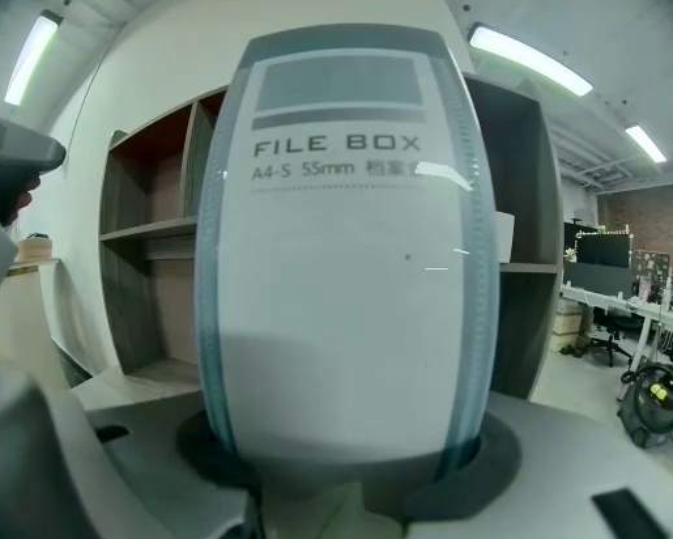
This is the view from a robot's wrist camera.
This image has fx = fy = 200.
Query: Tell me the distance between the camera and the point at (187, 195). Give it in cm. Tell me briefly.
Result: About 25.2 cm.
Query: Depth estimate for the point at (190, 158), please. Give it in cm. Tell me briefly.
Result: Approximately 24.5 cm.
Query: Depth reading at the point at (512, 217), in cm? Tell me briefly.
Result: Around 18.8 cm.
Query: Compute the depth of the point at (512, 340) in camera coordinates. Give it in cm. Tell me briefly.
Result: 27.2 cm, roughly.
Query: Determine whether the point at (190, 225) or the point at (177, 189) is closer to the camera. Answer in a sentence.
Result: The point at (190, 225) is closer.
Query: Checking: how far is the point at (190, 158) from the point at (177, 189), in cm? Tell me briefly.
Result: Estimated: 20.5 cm.
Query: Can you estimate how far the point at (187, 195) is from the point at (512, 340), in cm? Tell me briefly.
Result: About 59.9 cm.
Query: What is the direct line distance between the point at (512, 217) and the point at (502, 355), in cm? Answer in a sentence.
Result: My estimate is 27.7 cm.
